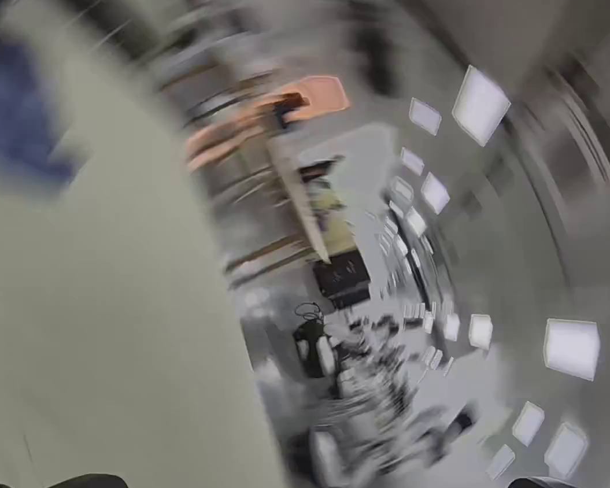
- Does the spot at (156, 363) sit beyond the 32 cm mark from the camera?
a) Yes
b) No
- a
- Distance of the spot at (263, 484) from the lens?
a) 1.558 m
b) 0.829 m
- b
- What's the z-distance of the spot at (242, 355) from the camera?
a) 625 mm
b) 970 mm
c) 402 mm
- b
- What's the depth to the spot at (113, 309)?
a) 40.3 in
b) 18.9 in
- b
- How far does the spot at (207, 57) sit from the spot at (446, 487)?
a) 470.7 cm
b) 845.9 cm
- a
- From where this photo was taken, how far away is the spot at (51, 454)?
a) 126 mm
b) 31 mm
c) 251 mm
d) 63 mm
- c
